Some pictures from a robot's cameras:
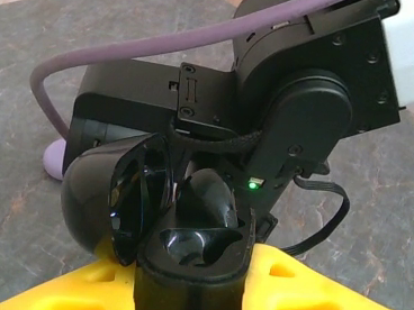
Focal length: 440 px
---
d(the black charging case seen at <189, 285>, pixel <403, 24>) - 142 mm
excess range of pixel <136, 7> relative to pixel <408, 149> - 103 mm
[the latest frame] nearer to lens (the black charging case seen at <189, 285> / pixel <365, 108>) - the black charging case seen at <189, 285>
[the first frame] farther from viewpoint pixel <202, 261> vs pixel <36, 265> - pixel <36, 265>
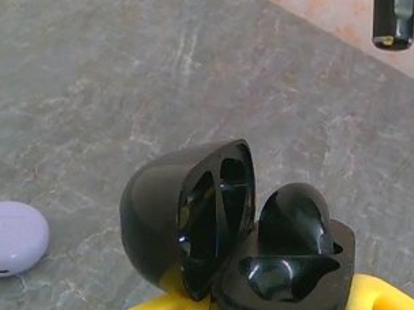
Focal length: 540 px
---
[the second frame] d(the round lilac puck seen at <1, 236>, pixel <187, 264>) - 276 mm
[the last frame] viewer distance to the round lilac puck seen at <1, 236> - 326 mm
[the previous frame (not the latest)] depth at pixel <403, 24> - 169 mm
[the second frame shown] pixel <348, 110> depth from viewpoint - 546 mm
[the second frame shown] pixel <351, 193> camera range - 445 mm
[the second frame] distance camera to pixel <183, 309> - 80 mm
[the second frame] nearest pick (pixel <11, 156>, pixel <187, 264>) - pixel <187, 264>
